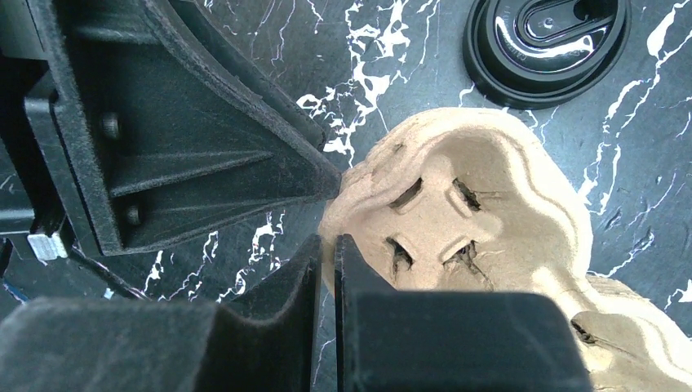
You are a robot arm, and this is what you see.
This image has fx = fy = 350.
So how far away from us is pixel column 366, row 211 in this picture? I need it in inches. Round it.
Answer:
6 inches
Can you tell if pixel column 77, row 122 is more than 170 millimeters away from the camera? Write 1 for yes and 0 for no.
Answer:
0
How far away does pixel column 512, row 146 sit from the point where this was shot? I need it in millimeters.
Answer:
139 millimeters
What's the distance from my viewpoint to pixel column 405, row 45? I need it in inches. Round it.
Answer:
10 inches
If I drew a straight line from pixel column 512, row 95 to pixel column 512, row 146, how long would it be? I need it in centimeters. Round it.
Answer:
9 centimeters
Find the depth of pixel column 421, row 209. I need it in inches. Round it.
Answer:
7 inches
